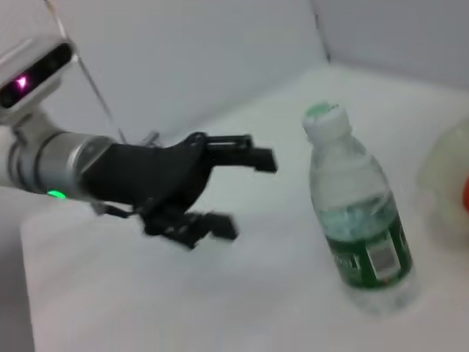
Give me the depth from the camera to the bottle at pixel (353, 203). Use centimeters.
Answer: 38 cm
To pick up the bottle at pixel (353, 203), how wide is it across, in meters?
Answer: 0.06 m
